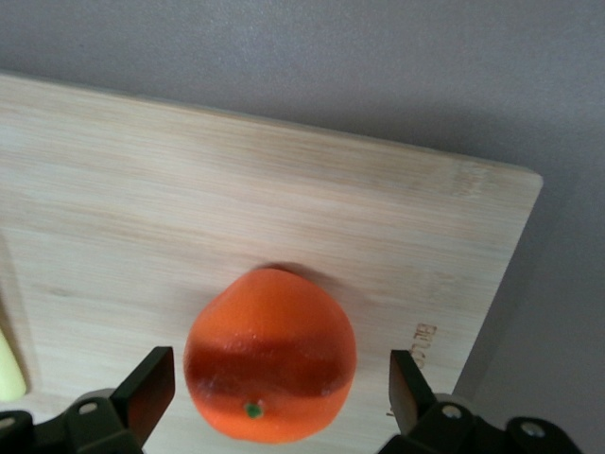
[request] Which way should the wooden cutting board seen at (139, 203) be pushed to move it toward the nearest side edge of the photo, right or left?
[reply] Left
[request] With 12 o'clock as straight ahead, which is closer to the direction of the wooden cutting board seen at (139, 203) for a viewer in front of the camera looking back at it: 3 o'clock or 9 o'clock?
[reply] 3 o'clock
